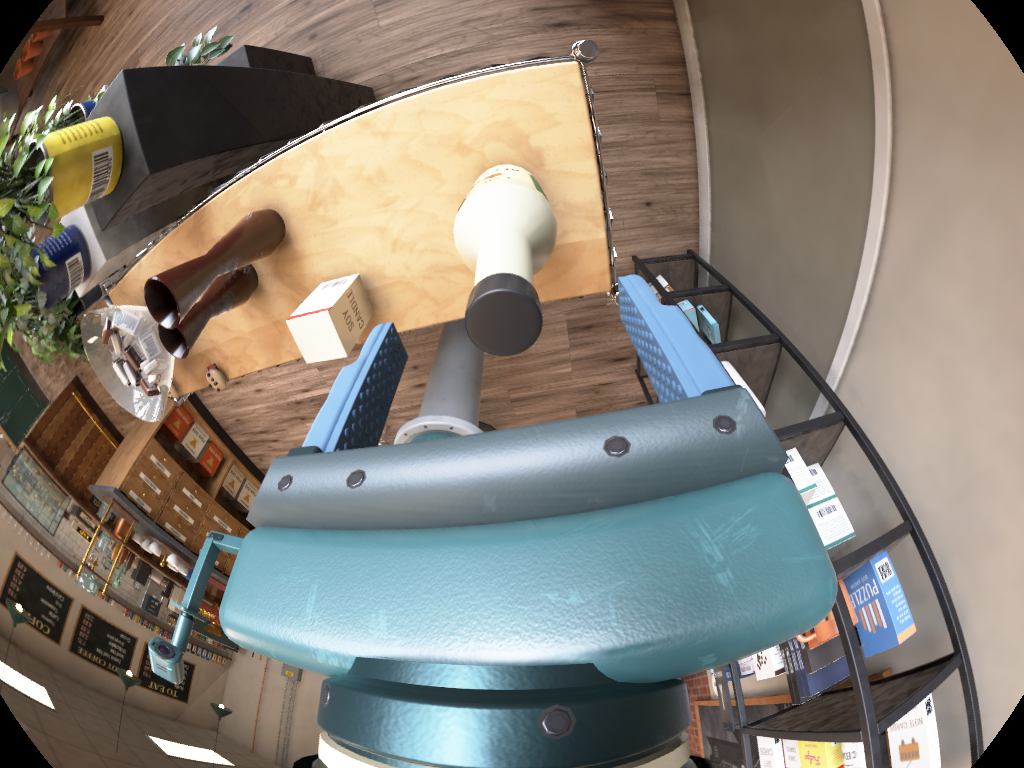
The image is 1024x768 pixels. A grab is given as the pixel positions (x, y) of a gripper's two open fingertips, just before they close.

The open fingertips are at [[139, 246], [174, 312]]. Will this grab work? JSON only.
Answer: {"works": false, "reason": "slips"}

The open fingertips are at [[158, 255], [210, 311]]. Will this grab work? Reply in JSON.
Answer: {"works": true}

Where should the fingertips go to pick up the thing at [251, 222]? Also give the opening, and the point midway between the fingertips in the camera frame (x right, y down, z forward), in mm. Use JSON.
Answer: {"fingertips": [[165, 254], [200, 318]], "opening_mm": 75, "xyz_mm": [-307, -90, 228]}

